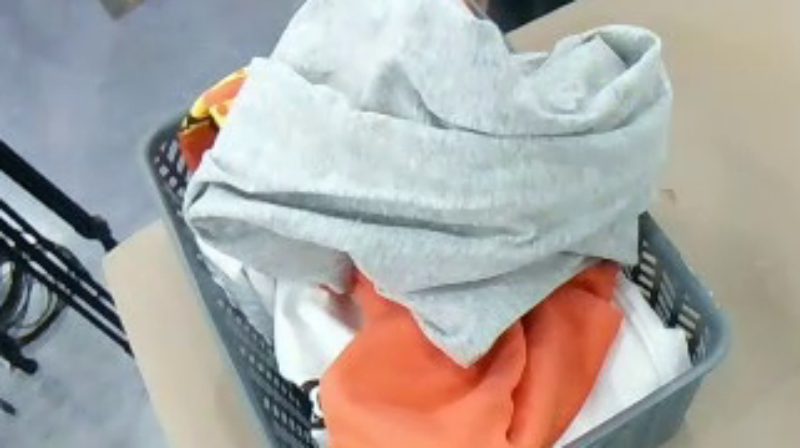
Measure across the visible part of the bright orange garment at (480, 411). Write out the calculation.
Real span ≈ 12.2 cm
Edge pixels: (324, 420), (578, 407)
Span in pixels = √((578 - 324)² + (420 - 407)²) = 254 px
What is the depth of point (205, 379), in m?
0.592
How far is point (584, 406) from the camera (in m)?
0.441
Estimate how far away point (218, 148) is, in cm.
41.2
